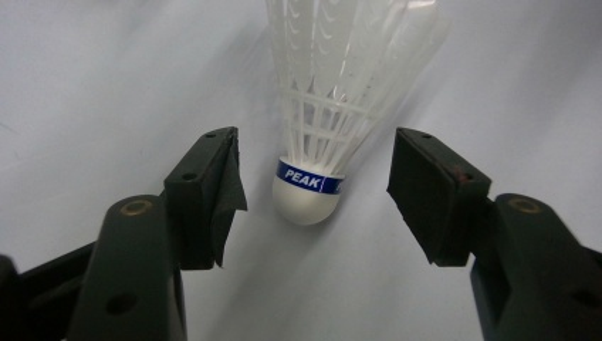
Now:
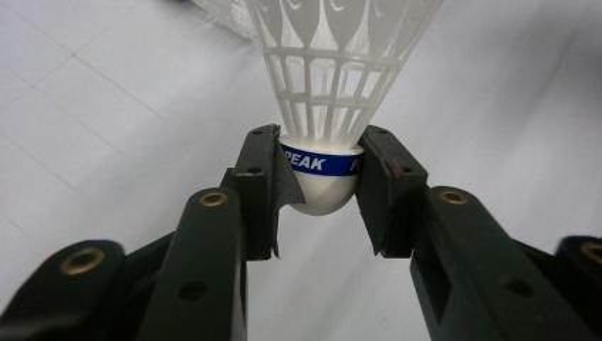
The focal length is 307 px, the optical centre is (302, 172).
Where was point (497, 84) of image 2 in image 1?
[539, 23]
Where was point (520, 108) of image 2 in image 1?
[569, 61]
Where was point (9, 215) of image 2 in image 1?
out of view
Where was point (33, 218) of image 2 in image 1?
out of view
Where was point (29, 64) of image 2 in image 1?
out of view
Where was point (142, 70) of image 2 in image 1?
out of view
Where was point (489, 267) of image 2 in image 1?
on the gripper
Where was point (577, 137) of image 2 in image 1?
out of view
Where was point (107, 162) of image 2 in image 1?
out of view
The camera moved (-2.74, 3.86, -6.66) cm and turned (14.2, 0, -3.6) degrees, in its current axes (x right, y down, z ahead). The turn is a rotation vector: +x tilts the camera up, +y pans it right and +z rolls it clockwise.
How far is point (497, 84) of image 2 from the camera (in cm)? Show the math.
In image 1: (539, 23)
Lens distortion: small
Corrected for the turn = (539, 23) rotated by (-14.2, 0, 3.6) degrees = (527, 122)
Disparity in y = 122 - 84 = 38 px
Pixels from centre = 122 - 172 = -50 px
Depth = (focal length × move down - pixels from centre × move ahead) / disparity = (307 × 3.86 - (-50) × (-6.66)) / 38 = (1185.02 - 333) / 38 = 852.02 / 38 = 22.4 cm
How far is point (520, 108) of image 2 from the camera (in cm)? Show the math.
In image 1: (569, 61)
Lens distortion: small
Corrected for the turn = (569, 61) rotated by (-14.2, 0, 3.6) degrees = (560, 157)
Disparity in y = 157 - 108 = 49 px
Pixels from centre = 157 - 172 = -15 px
Depth = (focal length × move down - pixels from centre × move ahead) / disparity = (307 × 3.86 - (-15) × (-6.66)) / 49 = (1185.02 - 99.9) / 49 = 1085.12 / 49 = 22.1 cm
